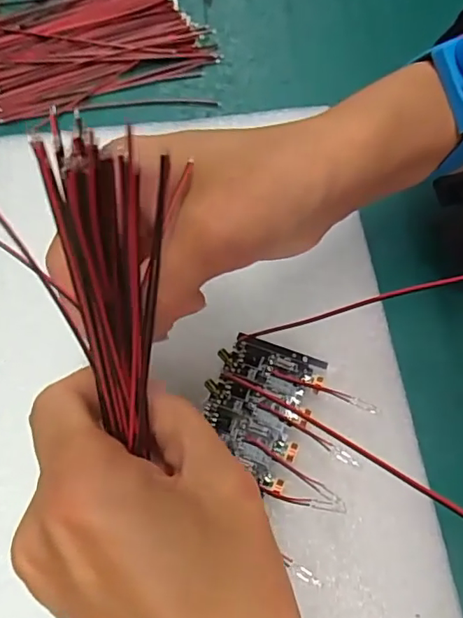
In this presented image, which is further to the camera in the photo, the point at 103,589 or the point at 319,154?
the point at 319,154

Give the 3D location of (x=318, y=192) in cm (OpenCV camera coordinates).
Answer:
(2.6, -3.4, 16.6)

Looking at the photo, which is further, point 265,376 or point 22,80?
point 22,80

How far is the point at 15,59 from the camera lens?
32.5 centimetres

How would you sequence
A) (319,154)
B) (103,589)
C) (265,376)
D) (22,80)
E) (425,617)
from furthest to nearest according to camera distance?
(22,80) > (265,376) > (425,617) > (319,154) > (103,589)

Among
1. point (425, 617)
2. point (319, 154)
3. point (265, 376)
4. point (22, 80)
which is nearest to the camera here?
point (319, 154)

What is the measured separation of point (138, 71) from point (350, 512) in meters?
0.28

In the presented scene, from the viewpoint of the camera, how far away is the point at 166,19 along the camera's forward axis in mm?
344

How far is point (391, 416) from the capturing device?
0.742ft

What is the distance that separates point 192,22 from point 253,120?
91 mm

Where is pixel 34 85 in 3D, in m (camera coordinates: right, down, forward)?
(-0.117, -0.129, 0.324)

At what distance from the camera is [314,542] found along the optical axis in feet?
0.67

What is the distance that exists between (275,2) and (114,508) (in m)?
0.35

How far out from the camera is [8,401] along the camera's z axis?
228 millimetres

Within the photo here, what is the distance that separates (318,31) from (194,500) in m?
0.32

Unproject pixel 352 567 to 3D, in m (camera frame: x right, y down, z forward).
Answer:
(0.046, 0.100, 0.198)

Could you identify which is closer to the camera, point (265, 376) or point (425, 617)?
point (425, 617)

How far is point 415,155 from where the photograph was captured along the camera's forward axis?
19.9 centimetres

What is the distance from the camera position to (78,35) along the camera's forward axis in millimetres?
334

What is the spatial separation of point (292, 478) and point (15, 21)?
31.4 centimetres

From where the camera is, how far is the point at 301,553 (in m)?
0.20

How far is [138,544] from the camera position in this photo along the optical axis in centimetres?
11.2

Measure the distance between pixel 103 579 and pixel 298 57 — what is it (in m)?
0.32
